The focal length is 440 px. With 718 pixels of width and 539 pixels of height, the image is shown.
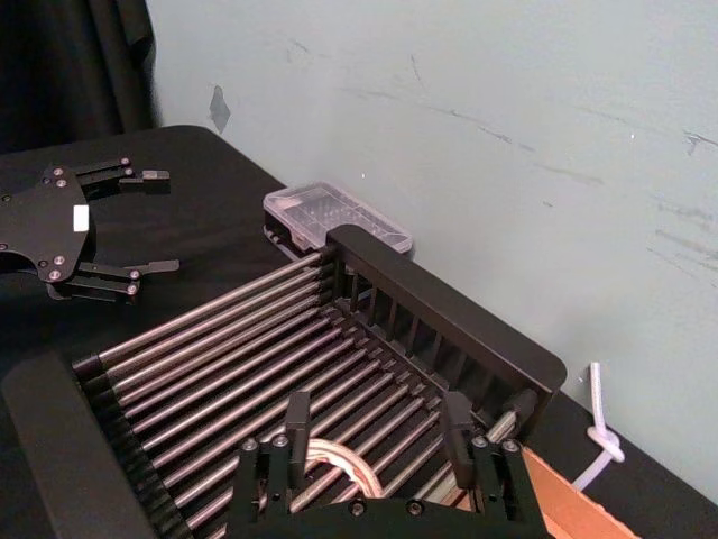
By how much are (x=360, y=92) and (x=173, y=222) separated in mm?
267

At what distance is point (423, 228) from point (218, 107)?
1.479ft

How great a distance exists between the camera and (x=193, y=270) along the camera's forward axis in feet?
1.507

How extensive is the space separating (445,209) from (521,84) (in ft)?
0.417

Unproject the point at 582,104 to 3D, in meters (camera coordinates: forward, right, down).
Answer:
(0.285, 0.144, -0.111)

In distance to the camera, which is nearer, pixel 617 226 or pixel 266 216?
pixel 617 226

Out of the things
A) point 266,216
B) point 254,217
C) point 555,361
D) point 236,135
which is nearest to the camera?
point 555,361

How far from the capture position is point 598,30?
263mm

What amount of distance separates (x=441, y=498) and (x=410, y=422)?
119mm

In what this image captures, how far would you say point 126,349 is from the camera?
280 millimetres

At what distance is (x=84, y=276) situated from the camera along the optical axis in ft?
0.883

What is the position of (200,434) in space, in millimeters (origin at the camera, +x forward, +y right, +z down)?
(304, -112, 109)

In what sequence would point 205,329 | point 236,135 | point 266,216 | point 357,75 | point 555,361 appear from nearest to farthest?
point 555,361 → point 205,329 → point 357,75 → point 266,216 → point 236,135

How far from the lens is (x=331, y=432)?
12.65 inches

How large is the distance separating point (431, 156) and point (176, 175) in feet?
1.288

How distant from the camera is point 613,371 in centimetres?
33.9

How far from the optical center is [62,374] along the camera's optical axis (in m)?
0.246

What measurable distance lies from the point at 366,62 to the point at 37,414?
37.7 centimetres

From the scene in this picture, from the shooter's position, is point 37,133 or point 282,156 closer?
point 282,156

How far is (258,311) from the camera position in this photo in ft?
1.169

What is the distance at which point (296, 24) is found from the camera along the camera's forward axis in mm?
478

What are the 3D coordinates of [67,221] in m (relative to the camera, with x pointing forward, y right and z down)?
(0.279, -0.187, -0.035)

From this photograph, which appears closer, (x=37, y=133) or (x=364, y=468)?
(x=364, y=468)
